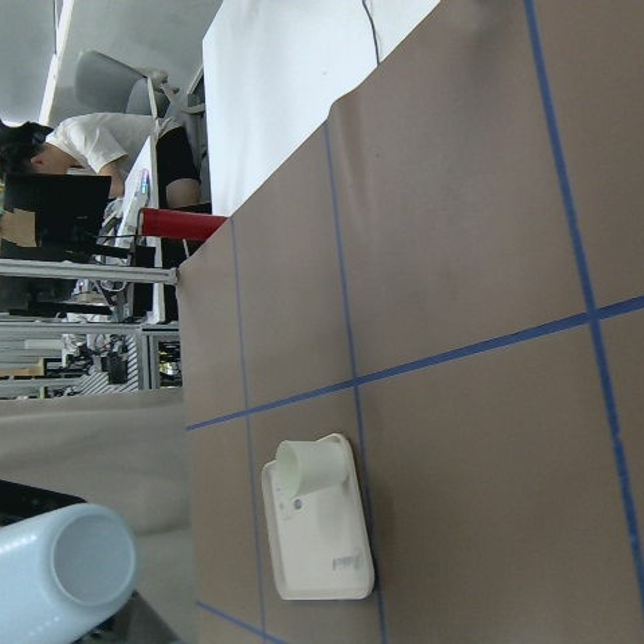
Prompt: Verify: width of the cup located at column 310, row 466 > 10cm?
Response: Nope.

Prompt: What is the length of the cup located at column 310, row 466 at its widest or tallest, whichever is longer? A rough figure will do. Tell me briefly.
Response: Lengthwise, the cup located at column 310, row 466 comes in at around 10cm.

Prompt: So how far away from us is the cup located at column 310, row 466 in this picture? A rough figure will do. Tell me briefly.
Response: The cup located at column 310, row 466 sits 82cm from the camera.

